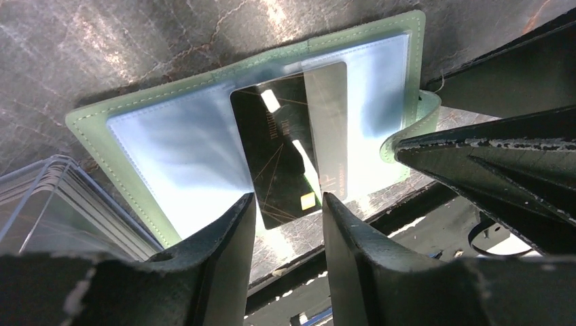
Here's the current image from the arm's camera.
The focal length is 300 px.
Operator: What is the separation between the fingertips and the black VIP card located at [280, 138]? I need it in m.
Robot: 0.032
